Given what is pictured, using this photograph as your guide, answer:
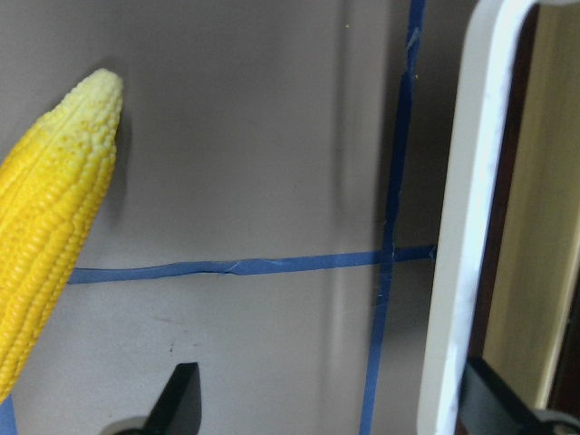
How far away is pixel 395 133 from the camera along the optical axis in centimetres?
27.5

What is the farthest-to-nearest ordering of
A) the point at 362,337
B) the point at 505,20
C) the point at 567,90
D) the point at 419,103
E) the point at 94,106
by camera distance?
1. the point at 362,337
2. the point at 419,103
3. the point at 94,106
4. the point at 567,90
5. the point at 505,20

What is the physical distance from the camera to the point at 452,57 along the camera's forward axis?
10.70 inches

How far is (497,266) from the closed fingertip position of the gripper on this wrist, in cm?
7.9

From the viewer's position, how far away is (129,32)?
214 mm

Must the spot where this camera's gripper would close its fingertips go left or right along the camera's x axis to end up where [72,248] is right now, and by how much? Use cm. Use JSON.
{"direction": "left", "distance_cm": 11.7}

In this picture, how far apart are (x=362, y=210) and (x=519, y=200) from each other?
0.436ft

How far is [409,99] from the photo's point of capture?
0.271m

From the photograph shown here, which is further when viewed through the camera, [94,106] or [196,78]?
[196,78]

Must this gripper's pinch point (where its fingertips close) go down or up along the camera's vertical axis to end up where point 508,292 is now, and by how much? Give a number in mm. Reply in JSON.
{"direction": "up", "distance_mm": 29}

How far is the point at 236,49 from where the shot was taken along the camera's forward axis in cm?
23.1

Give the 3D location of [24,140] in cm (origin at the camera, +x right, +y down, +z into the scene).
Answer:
(-12.0, -3.5, 18.8)

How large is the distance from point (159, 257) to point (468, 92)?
192 millimetres

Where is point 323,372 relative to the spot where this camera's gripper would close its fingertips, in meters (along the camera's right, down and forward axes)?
(0.010, 0.057, 0.153)

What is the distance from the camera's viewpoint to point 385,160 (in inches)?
10.97

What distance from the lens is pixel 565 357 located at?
153 millimetres

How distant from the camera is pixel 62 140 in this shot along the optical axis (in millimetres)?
186

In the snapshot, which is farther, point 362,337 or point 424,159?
point 362,337

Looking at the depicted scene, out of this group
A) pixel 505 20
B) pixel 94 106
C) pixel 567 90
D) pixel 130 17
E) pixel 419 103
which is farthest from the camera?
pixel 419 103

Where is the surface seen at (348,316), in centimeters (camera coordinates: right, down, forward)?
(4.1, 7.1, 30.5)

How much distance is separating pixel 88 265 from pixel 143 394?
3.78 inches

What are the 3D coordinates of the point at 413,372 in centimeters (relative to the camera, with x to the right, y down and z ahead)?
(9.8, 12.4, 34.0)

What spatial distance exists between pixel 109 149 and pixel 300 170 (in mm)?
112

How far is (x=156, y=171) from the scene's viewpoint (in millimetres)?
237

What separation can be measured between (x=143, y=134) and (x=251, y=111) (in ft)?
0.201

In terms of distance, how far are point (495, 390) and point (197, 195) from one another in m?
0.182

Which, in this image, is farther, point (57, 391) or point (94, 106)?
point (57, 391)
